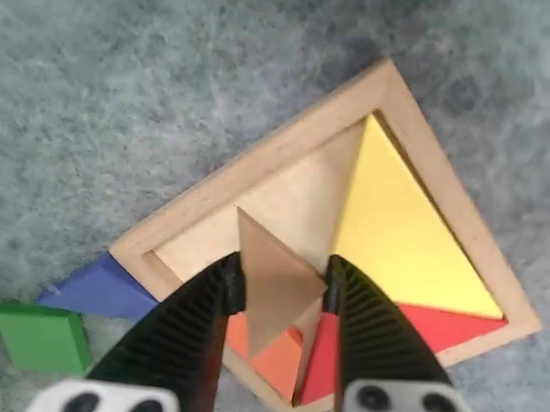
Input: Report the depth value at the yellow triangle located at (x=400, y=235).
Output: 0.147 meters
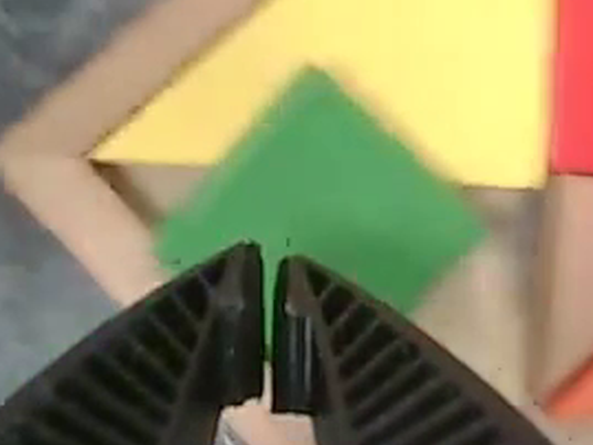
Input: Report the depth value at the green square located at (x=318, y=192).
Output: 0.152 meters
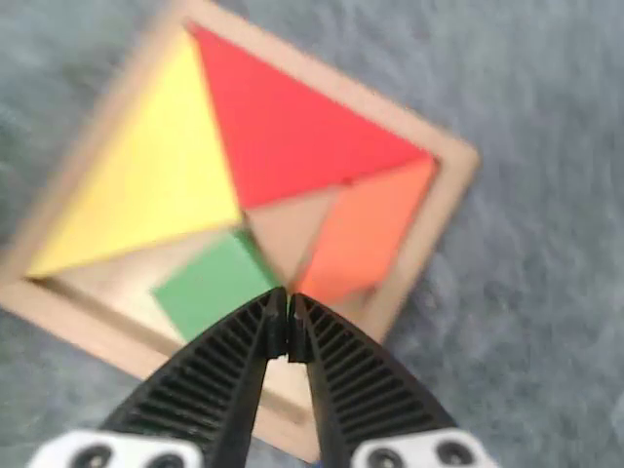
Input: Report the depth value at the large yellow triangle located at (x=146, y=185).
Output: 0.148 meters
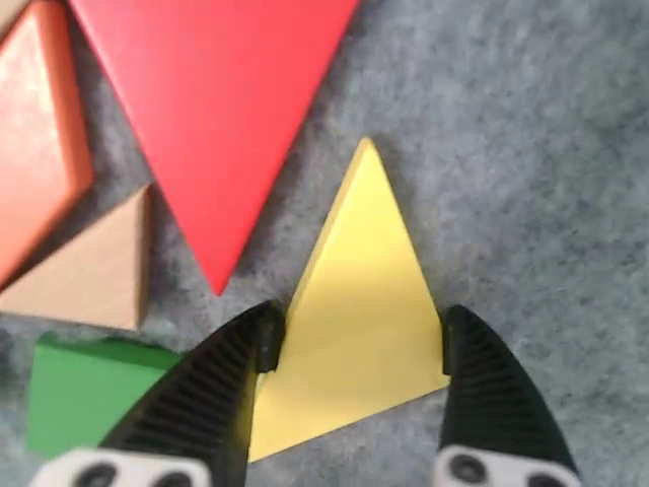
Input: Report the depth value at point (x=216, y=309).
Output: 0.114 meters
